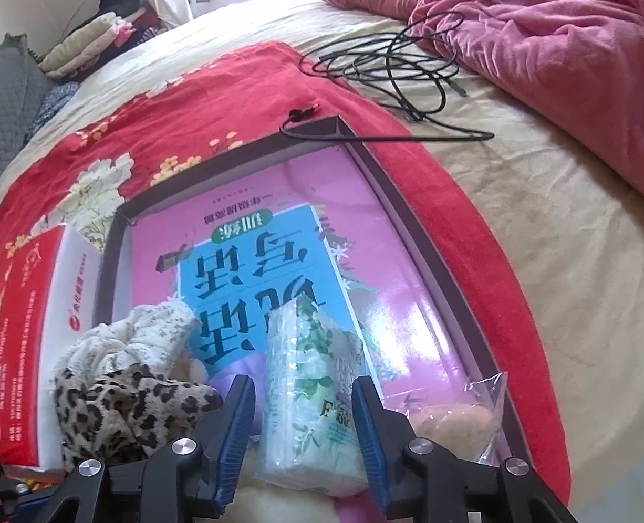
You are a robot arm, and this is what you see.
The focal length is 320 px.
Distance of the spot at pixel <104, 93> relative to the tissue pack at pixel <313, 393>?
approx 43.2 in
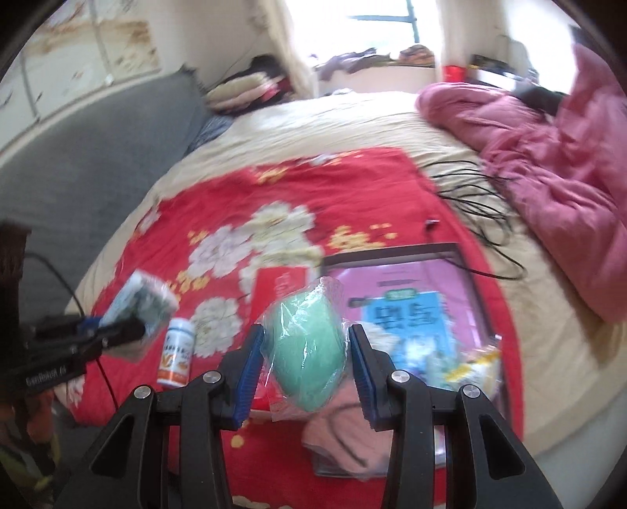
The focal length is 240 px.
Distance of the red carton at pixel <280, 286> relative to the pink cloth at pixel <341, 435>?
approx 7.0 in
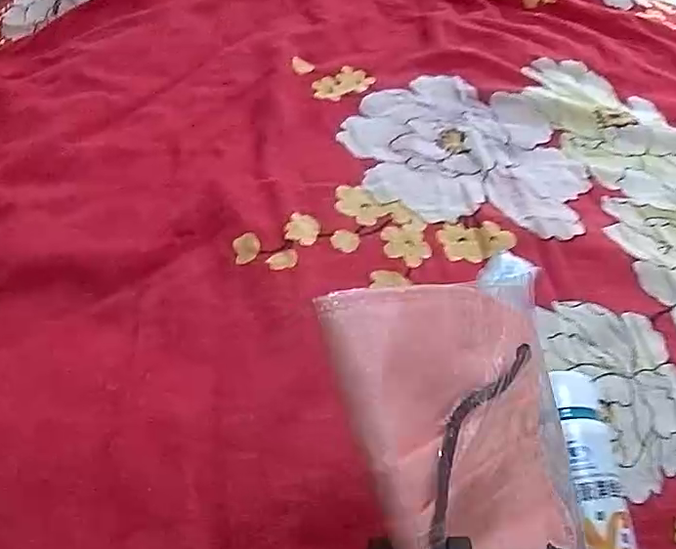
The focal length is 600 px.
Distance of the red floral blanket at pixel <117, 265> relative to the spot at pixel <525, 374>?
approx 8.8 in
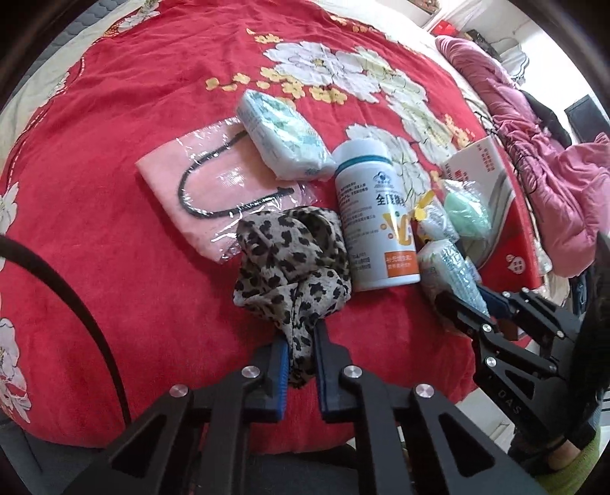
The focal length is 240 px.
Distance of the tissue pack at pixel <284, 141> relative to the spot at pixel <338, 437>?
approx 8.3 in
